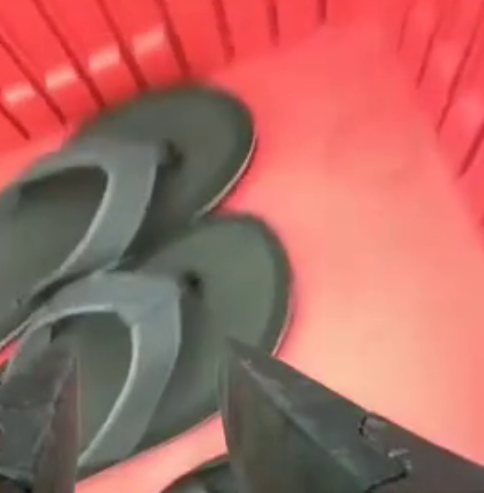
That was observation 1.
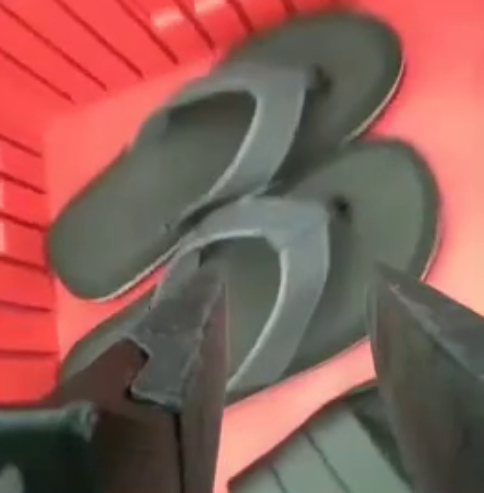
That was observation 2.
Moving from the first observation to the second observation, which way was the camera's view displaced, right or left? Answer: left
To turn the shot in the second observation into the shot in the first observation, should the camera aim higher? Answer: yes
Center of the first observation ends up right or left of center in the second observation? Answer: right
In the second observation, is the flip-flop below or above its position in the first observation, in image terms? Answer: above
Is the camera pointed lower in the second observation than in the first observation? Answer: yes
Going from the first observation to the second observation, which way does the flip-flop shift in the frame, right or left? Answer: right
